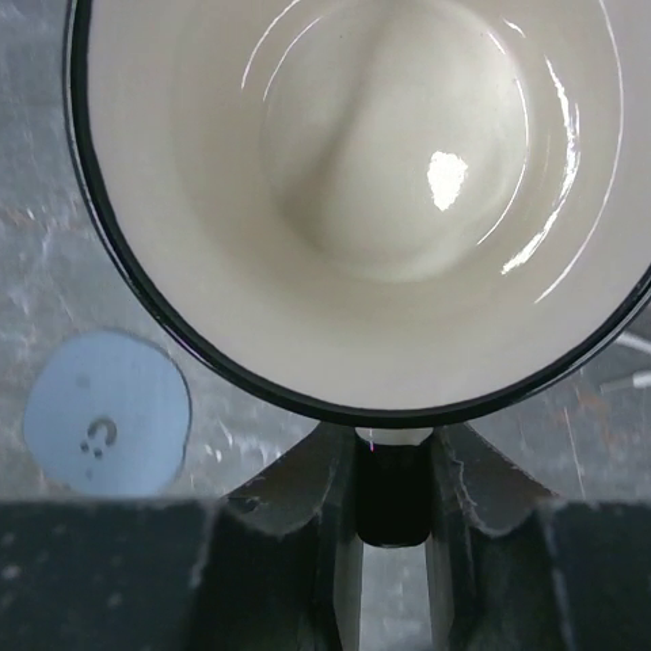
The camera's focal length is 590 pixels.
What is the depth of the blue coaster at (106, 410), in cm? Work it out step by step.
Real size ≈ 8.1 cm
Opposite edges: (28, 400), (187, 429)
Size in the image = √((187 - 28)² + (429 - 400)²) = 162 px
Distance = focal length · real size / size in the image = 590 · 8.1 / 162 = 29.5 cm
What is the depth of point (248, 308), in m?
0.10
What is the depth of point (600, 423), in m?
0.33
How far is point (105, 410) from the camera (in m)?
0.30
